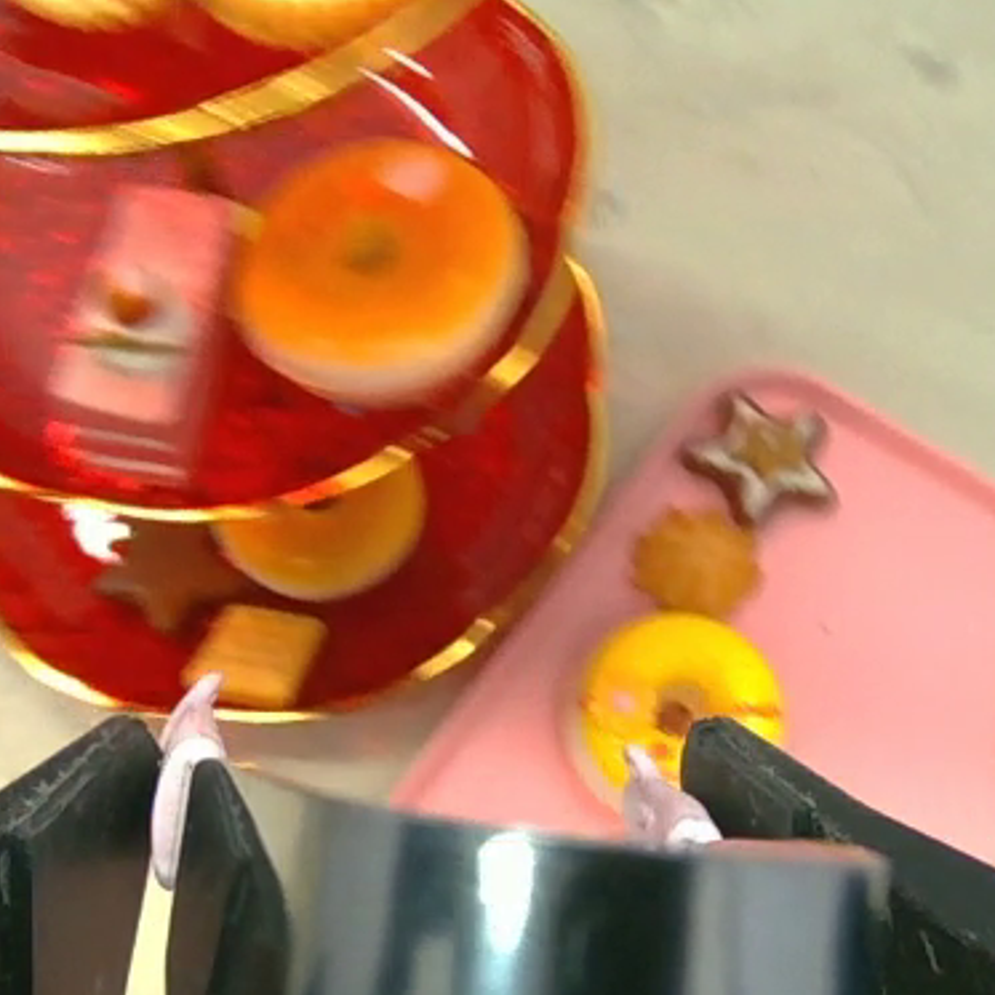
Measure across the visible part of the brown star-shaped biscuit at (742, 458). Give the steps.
True size ≈ 4.8 cm
Endpoints: (697, 471), (826, 437)
Apparent size = sqrt((826 - 697)^2 + (471 - 437)^2) = 133 px
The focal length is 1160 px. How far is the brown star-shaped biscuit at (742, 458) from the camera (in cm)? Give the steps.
Depth = focal length * true size / apparent size = 1160 * 4.8 / 133 = 41.9 cm
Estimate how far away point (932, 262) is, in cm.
44.1
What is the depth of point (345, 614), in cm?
38.7
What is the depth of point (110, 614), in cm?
38.7
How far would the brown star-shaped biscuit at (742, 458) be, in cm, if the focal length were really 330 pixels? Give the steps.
Depth = focal length * true size / apparent size = 330 * 4.8 / 133 = 11.9 cm
